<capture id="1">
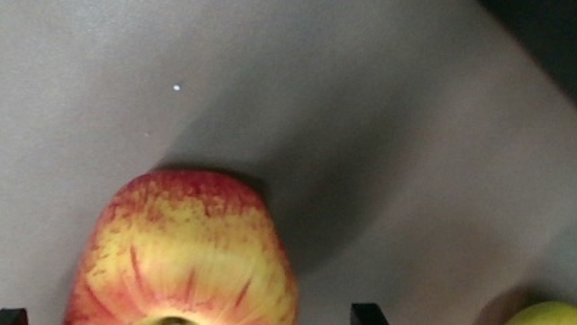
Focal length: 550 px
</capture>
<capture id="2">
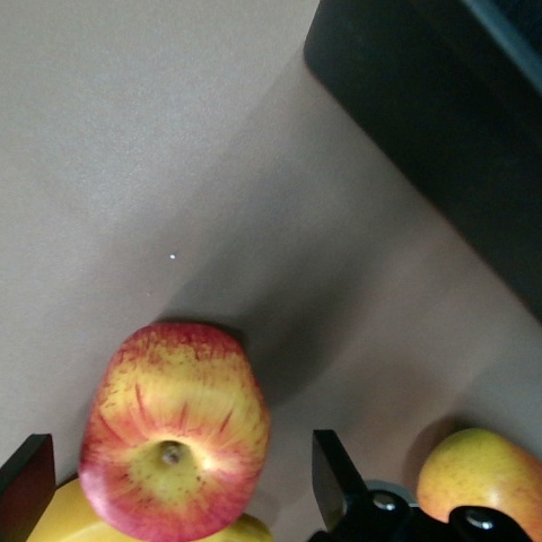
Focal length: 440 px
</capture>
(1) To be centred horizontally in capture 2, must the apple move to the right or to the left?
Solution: right
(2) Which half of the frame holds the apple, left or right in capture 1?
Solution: left
